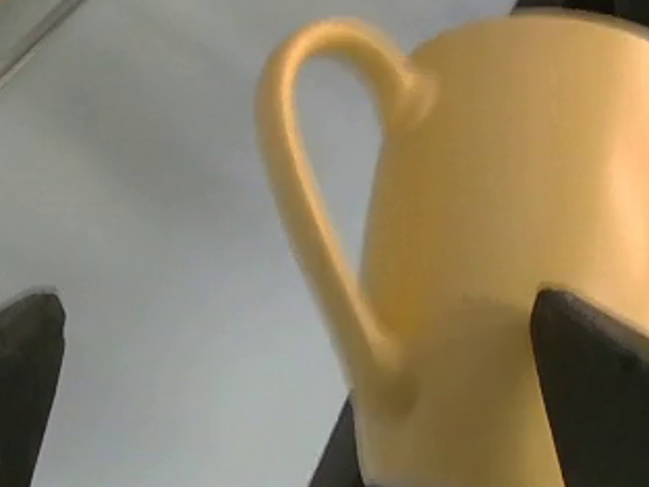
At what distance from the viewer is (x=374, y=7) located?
1.892 ft

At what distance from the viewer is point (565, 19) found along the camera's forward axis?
17.7cm

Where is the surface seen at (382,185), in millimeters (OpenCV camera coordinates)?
(13, -13, 187)

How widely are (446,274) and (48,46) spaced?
0.350 meters

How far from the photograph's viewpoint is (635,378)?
0.106 metres

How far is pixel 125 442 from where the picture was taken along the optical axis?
1.335 ft

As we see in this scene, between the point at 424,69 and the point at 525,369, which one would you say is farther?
the point at 424,69

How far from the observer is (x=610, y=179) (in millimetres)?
166

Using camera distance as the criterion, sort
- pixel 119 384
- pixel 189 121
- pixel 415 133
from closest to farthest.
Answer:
pixel 415 133
pixel 119 384
pixel 189 121

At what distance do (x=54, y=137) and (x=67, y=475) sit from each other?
175 millimetres

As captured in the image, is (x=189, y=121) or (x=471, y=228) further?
(x=189, y=121)

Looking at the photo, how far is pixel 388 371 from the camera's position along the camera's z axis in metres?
0.165

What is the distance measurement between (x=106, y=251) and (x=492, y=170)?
30.1 centimetres

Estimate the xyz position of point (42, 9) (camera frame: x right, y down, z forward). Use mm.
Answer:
(-159, -132, 447)

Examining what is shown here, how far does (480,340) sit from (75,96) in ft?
1.128

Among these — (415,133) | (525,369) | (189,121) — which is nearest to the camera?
(525,369)

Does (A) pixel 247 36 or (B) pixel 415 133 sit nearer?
(B) pixel 415 133

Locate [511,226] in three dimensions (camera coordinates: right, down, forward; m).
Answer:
(0.038, -0.003, 0.165)

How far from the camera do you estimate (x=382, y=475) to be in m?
0.170

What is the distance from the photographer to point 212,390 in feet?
1.434

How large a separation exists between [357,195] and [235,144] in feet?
0.290

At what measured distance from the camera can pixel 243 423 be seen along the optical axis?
1.447 ft

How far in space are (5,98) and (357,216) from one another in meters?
0.222
